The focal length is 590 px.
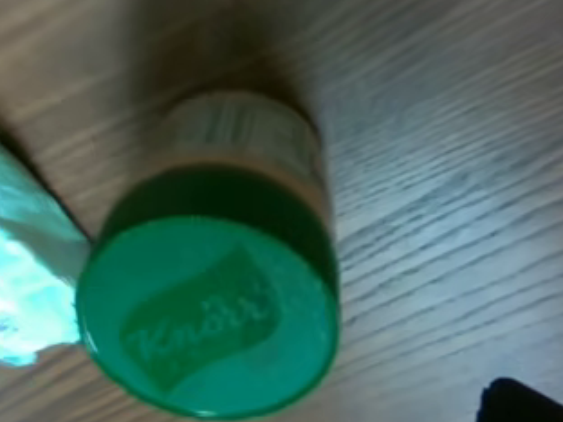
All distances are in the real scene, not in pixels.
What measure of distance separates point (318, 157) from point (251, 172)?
5.4 cm

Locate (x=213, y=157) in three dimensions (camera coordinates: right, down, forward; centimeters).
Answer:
(-1.7, -1.3, 14.6)

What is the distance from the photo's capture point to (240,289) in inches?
5.24

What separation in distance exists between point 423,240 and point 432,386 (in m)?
0.077

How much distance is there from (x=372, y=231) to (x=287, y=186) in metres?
0.090

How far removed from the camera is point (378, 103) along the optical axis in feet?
0.663

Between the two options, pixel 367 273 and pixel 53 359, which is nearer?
pixel 367 273

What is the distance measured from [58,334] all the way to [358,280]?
4.95 inches

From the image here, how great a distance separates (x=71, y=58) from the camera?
0.638 ft

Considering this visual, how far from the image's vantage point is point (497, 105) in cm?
20.2

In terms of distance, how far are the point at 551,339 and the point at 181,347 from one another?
173 mm

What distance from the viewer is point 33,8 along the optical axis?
185mm

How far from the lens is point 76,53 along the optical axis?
19.4 cm

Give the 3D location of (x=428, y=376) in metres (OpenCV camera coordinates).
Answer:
(0.062, 0.071, 0.265)

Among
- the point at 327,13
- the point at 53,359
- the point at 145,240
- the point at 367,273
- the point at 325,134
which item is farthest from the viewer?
the point at 53,359

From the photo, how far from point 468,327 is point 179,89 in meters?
0.150

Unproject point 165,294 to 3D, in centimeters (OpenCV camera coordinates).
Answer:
(-2.7, 1.9, 13.5)

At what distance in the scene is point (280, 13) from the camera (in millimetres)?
187

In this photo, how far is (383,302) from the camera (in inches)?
9.68

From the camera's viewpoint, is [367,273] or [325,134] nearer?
[325,134]

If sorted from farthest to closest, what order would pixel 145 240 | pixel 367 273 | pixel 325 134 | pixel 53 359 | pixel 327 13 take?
pixel 53 359 > pixel 367 273 > pixel 325 134 > pixel 327 13 > pixel 145 240

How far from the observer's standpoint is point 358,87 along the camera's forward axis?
0.199 metres

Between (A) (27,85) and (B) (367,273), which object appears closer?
(A) (27,85)
